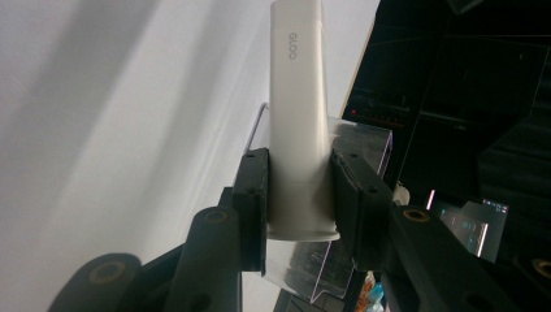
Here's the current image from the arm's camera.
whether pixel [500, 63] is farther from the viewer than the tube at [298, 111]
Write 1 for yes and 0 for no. 1
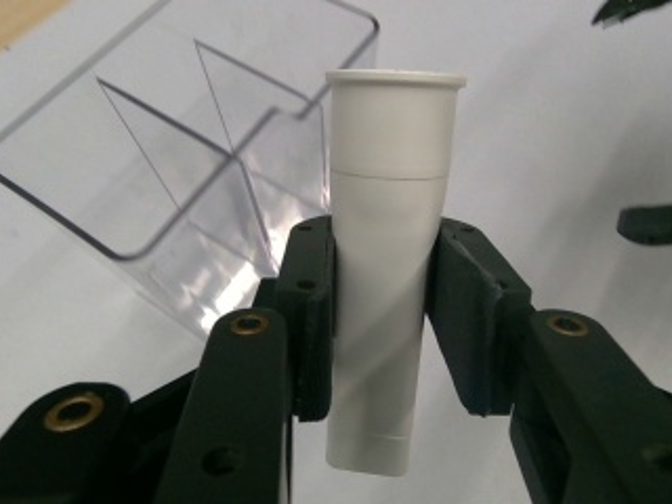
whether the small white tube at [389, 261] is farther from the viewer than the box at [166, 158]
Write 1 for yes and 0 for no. 0
